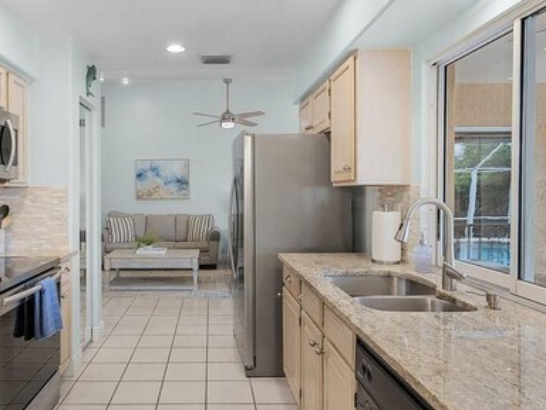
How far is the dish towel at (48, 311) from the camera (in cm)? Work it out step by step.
Edges: (47, 277), (49, 337)
True span ≈ 32.9 cm
Span in the image = √((49 − 47)² + (337 − 277)²) = 60 px
Focal length ≈ 430 px
Distance = focal length × true span / span in the image = 430 × 32.9 / 60 = 235.8 cm
